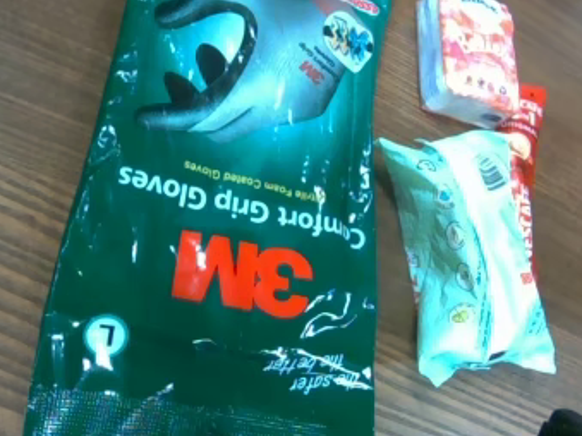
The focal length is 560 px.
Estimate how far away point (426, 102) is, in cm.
30.9
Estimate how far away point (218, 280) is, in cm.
22.5
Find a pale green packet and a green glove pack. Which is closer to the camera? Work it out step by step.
Pale green packet: at (481, 314), depth ≈ 24.4 cm
Green glove pack: at (203, 368), depth ≈ 21.6 cm
Compare the depths: 21.6 < 24.4
Closer: green glove pack
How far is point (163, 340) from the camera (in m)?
0.21
